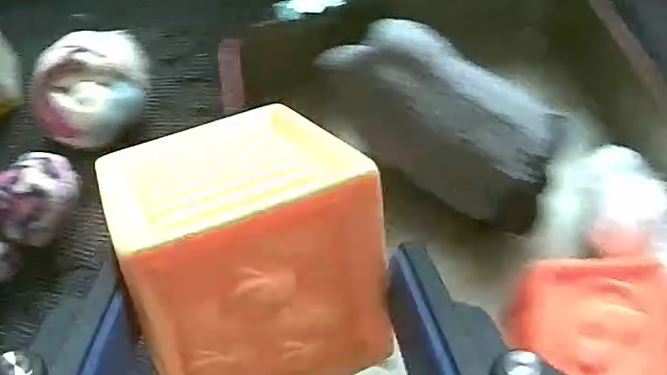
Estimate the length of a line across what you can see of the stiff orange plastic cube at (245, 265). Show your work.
True span ≈ 5.1 cm
Edge pixels: (133, 301), (382, 222)
Span in pixels = √((382 − 133)² + (301 − 222)²) = 261 px
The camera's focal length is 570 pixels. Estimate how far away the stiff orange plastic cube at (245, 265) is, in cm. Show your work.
Distance from the camera = focal length × true span / span in pixels = 570 × 5.1 / 261 = 11.1 cm
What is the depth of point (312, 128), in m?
0.134
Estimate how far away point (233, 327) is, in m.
0.107
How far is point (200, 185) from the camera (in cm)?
11.9
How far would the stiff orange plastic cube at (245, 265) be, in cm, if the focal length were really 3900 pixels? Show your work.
Distance from the camera = focal length × true span / span in pixels = 3900 × 5.1 / 261 = 76.2 cm
